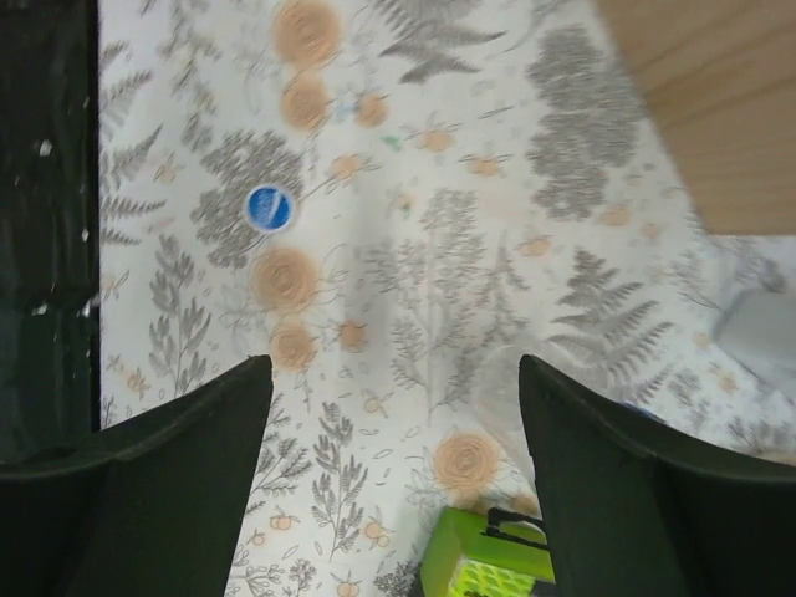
The lateral offset of the label at (269, 208) from the gripper fingertips is 8 centimetres left.
The label at (269, 208) lies ahead of the gripper tips, along the gripper axis, by 15 centimetres.
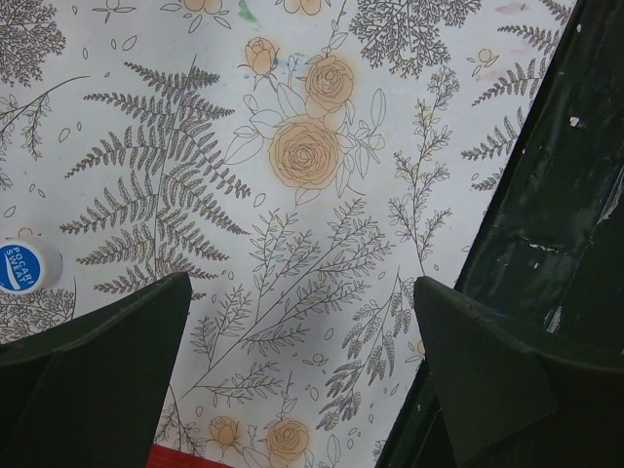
The lateral offset of the bottle cap at (31, 262) from the gripper fingertips is 14 centimetres left.
The bottle cap at (31, 262) lies ahead of the gripper tips, along the gripper axis, by 3 centimetres.
